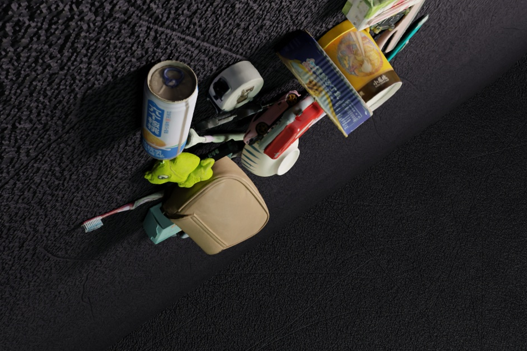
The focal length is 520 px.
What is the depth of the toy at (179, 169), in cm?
76.9
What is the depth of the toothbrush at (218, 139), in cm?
79.8
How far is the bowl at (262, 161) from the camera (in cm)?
93.3
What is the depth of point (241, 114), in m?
0.73
